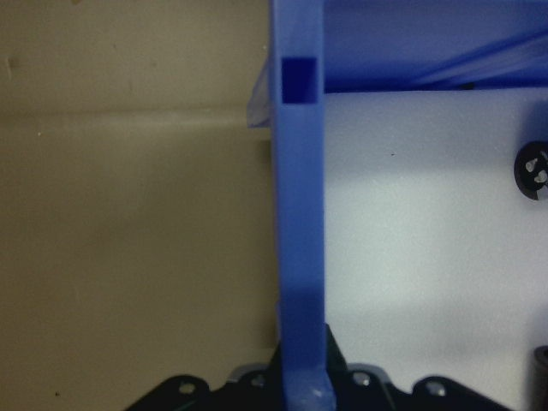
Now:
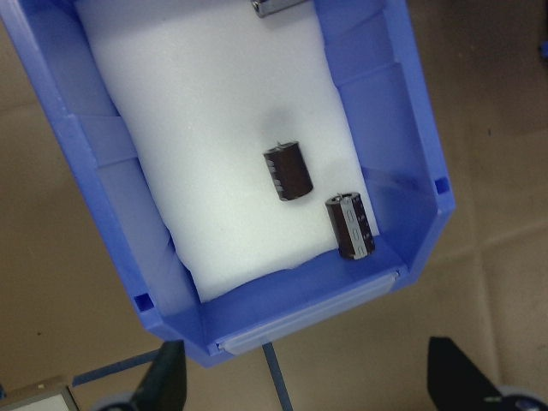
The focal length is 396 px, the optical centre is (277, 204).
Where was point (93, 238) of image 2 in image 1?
[159, 291]
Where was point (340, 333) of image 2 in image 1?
out of view
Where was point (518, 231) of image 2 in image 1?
out of view
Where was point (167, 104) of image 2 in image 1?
hidden
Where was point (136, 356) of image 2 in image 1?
out of view
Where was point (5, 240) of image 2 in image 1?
[54, 269]
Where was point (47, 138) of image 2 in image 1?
[139, 158]
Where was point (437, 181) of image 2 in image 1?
out of view
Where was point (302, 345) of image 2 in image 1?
out of view
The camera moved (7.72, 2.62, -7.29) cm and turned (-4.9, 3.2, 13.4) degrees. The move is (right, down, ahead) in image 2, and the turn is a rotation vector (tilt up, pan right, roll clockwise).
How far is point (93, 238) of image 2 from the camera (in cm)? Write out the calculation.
In image 1: (159, 291)
Lens distortion: small
Without the rotation = (159, 291) rotated by (4.9, -3.2, -13.4) degrees = (157, 285)
Parallax in x = 157 - 93 = 64 px
Pixels from centre = 157 - 277 = -120 px
Depth = (focal length * move right - pixels from centre * move ahead) / parallax = (396 * 7.72 - (-120) * (-7.29)) / 64 = (3057.12 - 874.8) / 64 = 2182.32 / 64 = 34.1 cm
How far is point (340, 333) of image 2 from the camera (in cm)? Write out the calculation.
In image 1: out of view, so can't triangulate
Depth: about 40.4 cm
